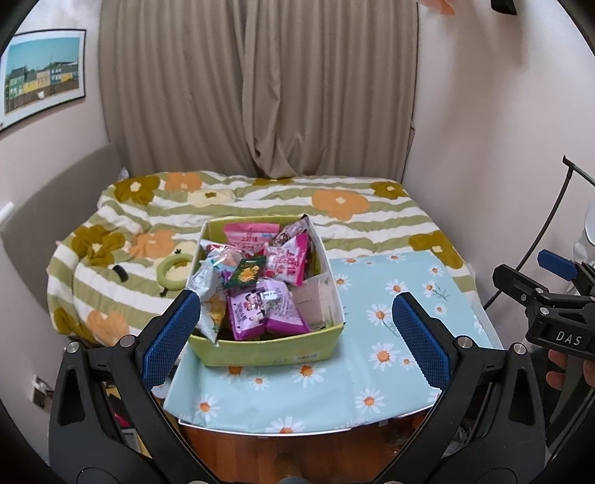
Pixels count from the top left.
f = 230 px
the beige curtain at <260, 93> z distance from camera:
46.9in
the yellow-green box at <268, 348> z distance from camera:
12.5in
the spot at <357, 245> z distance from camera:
37.9in
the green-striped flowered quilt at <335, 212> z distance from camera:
44.7in
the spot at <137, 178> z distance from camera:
43.6in
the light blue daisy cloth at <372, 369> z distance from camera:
14.7in
